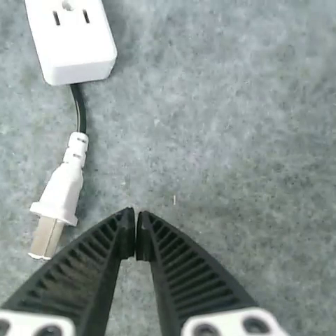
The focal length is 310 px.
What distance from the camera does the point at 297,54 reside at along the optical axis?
0.483 ft

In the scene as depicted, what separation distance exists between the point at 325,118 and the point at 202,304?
0.104 metres

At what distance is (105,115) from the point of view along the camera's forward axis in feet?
0.471

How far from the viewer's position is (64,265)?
0.093 metres

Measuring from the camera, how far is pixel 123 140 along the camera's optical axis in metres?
0.142

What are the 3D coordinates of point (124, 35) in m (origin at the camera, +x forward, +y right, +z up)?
(0.148, -0.020, 0.062)

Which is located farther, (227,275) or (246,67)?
(246,67)

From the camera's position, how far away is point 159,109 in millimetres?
144

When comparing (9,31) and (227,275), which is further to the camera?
(9,31)

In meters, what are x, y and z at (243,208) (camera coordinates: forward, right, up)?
(0.139, 0.033, -0.018)

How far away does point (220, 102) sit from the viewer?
0.145 meters

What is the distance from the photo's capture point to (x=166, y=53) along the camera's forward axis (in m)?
0.147

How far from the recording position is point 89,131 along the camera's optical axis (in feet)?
0.469

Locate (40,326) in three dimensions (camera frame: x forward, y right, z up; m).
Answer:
(0.069, -0.028, -0.035)

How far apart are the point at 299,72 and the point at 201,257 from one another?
0.099 m

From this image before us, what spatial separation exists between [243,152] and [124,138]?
5.4 cm

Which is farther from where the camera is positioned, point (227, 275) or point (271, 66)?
point (271, 66)

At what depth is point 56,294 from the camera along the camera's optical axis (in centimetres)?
8.3

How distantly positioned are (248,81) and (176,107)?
0.035m

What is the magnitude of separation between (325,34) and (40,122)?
13.8cm

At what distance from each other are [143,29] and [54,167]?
0.077 m
